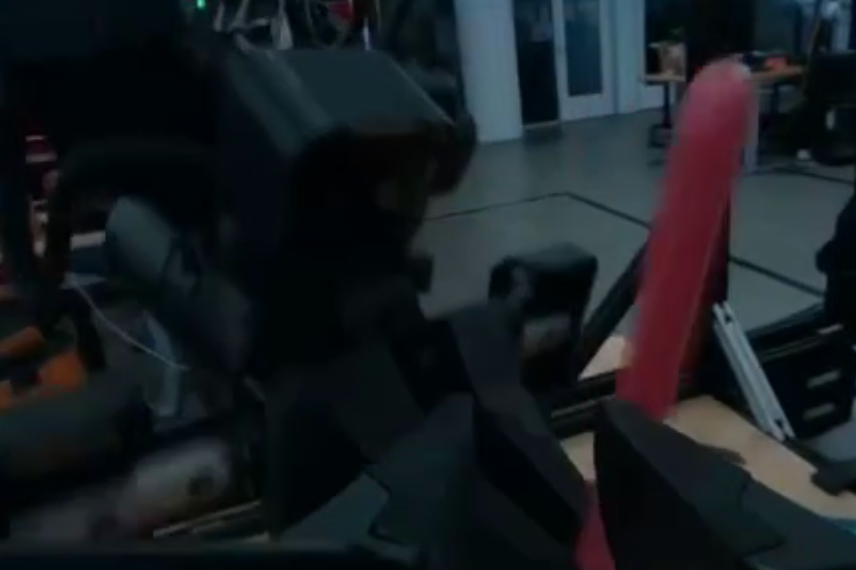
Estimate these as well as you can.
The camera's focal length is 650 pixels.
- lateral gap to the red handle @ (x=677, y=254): 1.9 cm to the right.
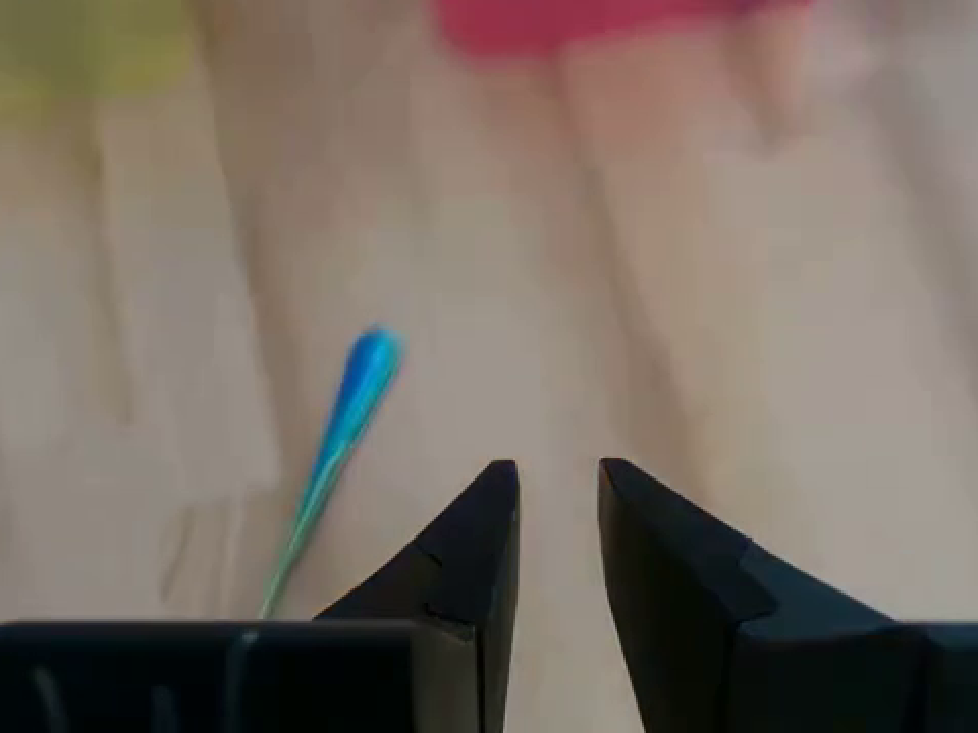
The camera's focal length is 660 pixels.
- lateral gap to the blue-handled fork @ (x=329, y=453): 7.1 cm to the left.
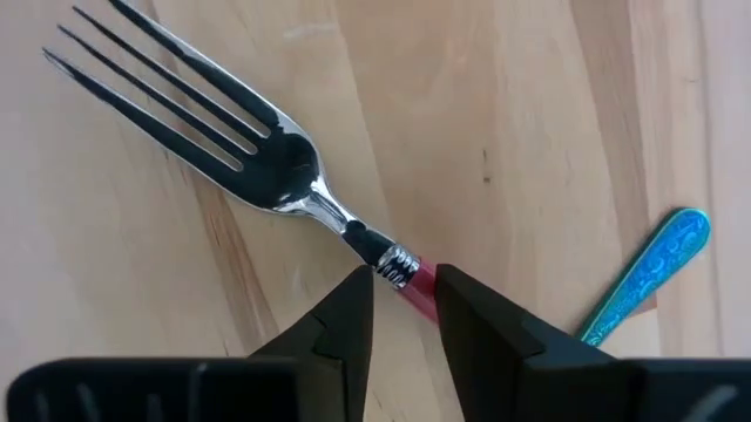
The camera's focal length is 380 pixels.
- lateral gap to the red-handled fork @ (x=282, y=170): 3.6 cm to the left.
